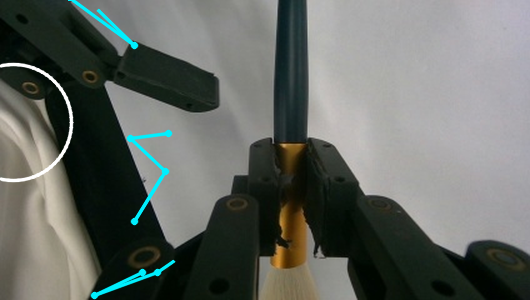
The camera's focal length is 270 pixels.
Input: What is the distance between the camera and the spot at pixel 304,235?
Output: approximately 9.2 centimeters
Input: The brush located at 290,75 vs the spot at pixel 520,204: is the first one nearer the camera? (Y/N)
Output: Y
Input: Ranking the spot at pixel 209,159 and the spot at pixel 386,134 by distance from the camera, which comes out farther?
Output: the spot at pixel 209,159
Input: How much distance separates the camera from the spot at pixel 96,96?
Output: approximately 21.0 centimeters
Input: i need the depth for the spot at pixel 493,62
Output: approximately 14.2 centimeters
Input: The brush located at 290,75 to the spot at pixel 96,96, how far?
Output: approximately 19.0 centimeters
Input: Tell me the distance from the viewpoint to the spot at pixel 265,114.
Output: approximately 17.6 centimeters
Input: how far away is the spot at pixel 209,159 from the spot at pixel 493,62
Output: approximately 17.4 centimeters
